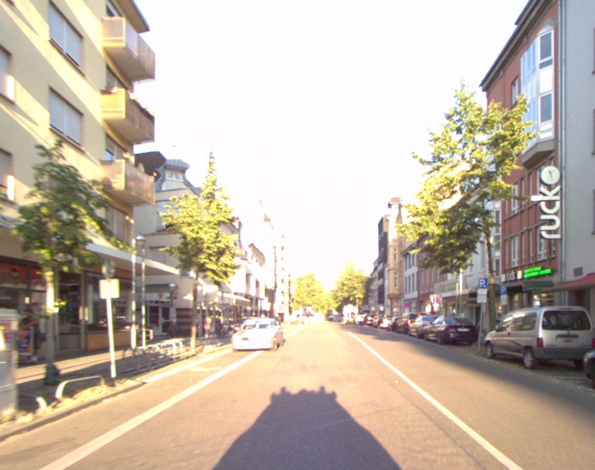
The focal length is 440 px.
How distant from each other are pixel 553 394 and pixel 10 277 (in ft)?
49.4

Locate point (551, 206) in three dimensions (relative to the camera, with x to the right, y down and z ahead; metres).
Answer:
(11.59, -1.20, 20.20)

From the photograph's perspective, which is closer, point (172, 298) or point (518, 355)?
point (518, 355)

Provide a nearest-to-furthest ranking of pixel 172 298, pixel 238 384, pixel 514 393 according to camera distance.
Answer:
pixel 514 393 < pixel 238 384 < pixel 172 298

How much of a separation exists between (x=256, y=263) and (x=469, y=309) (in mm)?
33522

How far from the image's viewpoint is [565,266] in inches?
724

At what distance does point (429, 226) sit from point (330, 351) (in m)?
6.57

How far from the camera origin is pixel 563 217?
19.1m

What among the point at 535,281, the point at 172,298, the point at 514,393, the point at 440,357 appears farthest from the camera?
the point at 172,298

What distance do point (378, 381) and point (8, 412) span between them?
731 centimetres

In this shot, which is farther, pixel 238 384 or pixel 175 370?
pixel 175 370

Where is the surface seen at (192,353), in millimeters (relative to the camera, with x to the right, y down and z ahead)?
(-4527, 5074, 18320)

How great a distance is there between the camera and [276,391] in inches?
355

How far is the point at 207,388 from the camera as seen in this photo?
961 centimetres

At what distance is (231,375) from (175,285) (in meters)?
20.7

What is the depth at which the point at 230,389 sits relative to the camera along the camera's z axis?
9.40 metres

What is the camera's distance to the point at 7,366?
20.5 feet

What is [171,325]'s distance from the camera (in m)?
31.2

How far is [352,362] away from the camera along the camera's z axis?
45.0ft

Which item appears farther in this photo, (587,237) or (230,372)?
(587,237)

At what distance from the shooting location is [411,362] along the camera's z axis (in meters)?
13.9

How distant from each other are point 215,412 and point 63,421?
240 centimetres

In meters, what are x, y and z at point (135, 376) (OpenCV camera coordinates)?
(-4.50, 3.90, 11.72)
